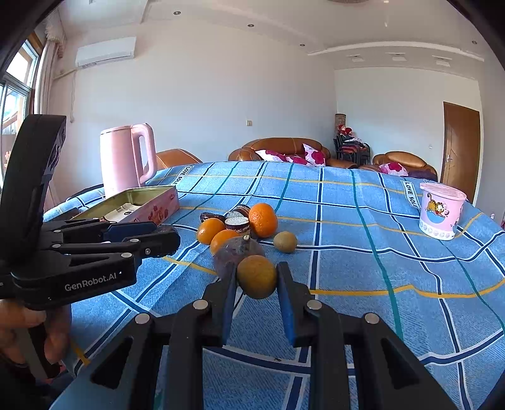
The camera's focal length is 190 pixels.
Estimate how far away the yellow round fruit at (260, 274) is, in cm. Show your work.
Actual size ≈ 2.2 cm
Opposite edges: (240, 287), (273, 266)
Apparent size = sqrt((273 - 240)^2 + (287 - 266)^2) = 39 px
Depth = focal length * actual size / apparent size = 190 * 2.2 / 39 = 10.7 cm
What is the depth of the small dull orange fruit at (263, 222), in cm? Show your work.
Actual size ≈ 4.7 cm
Opposite edges: (257, 203), (268, 236)
Apparent size = sqrt((268 - 257)^2 + (236 - 203)^2) = 35 px
Depth = focal length * actual size / apparent size = 190 * 4.7 / 35 = 25.5 cm
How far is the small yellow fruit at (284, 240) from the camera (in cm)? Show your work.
Actual size ≈ 2.8 cm
Opposite edges: (274, 237), (296, 245)
Apparent size = sqrt((296 - 274)^2 + (245 - 237)^2) = 23 px
Depth = focal length * actual size / apparent size = 190 * 2.8 / 23 = 23.1 cm
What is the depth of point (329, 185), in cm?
40.8
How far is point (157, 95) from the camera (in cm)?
182.5
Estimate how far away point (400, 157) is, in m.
2.705
